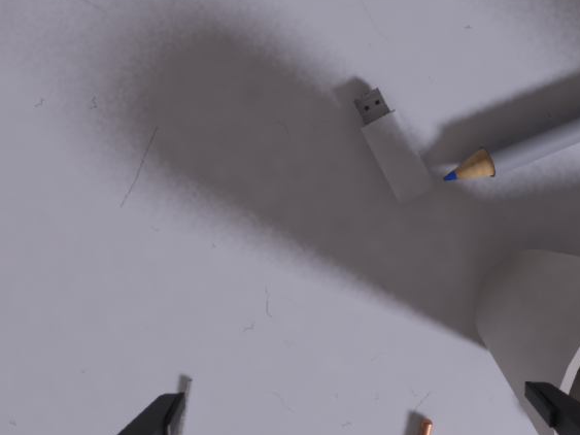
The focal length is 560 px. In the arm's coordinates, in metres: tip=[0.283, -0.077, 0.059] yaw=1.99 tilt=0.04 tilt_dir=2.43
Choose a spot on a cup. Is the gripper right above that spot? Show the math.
Cup: at (559, 326)
Going straight down, the gripper lands at: (326, 278)
Error right in the picture ≈ 0.067 m
Error up in the picture ≈ 0.005 m (measured parallel to the ground, though from here the point appears below the landing spot)
Picture right, in the arm's axes = (cos(yaw), sin(yaw)) = (cos(1.99), sin(1.99)) = (-0.407, 0.913)
Picture up, in the arm's axes = (-sin(yaw), cos(yaw)) = (-0.913, -0.407)
Move = error right × picture right + error up × picture up = 0.067 × (-0.407, 0.913) + 0.005 × (-0.913, -0.407) = (-0.032, 0.059) m
Goal = tip + move = (0.283, -0.077) + (-0.032, 0.059) = (0.251, -0.018) m
Distance to move = √((-0.032)² + 0.059²) = 0.067 m
Lined up (within 0.02 m)? 0.067 ≥ 0.02, so no
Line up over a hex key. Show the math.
Hex key: at (183, 419)
Going straight down, the gripper lands at: (326, 278)
Error right in the picture ≈ -0.067 m
Error up in the picture ≈ -0.063 m
Picture right, in the arm's axes = (cos(yaw), sin(yaw)) = (cos(1.99), sin(1.99)) = (-0.407, 0.913)
Picture up, in the arm's axes = (-sin(yaw), cos(yaw)) = (-0.913, -0.407)
Move = error right × picture right + error up × picture up = -0.067 × (-0.407, 0.913) + (-0.063) × (-0.913, -0.407) = (0.085, -0.036) m
Goal = tip + move = (0.283, -0.077) + (0.085, -0.036) = (0.368, -0.113) m
Distance to move = √(0.085² + (-0.036)²) = 0.092 m
Lined up to begin with (within 0.02 m)? 0.092 ≥ 0.02, so no
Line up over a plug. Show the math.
Plug: at (393, 147)
Going straight down, the gripper lands at: (326, 278)
Error right in the picture ≈ 0.030 m
Error up in the picture ≈ 0.060 m
Picture right, in the arm's axes = (cos(yaw), sin(yaw)) = (cos(1.99), sin(1.99)) = (-0.407, 0.913)
Picture up, in the arm's axes = (-sin(yaw), cos(yaw)) = (-0.913, -0.407)
Move = error right × picture right + error up × picture up = 0.030 × (-0.407, 0.913) + 0.060 × (-0.913, -0.407) = (-0.067, 0.003) m
Goal = tip + move = (0.283, -0.077) + (-0.067, 0.003) = (0.216, -0.074) m
Distance to move = √((-0.067)² + 0.003²) = 0.067 m
Lined up to begin with (within 0.02 m)? 0.067 ≥ 0.02, so no
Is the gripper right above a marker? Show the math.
Marker: at (561, 131)
Going straight down, the gripper lands at: (326, 278)
Error right in the picture ≈ 0.104 m
Error up in the picture ≈ 0.065 m
Picture right, in the arm's axes = (cos(yaw), sin(yaw)) = (cos(1.99), sin(1.99)) = (-0.407, 0.913)
Picture up, in the arm's axes = (-sin(yaw), cos(yaw)) = (-0.913, -0.407)
Move = error right × picture right + error up × picture up = 0.104 × (-0.407, 0.913) + 0.065 × (-0.913, -0.407) = (-0.102, 0.068) m
Goal = tip + move = (0.283, -0.077) + (-0.102, 0.068) = (0.181, -0.009) m
Distance to move = √((-0.102)² + 0.068²) = 0.123 m
Lined up (within 0.02 m)? 0.123 ≥ 0.02, so no
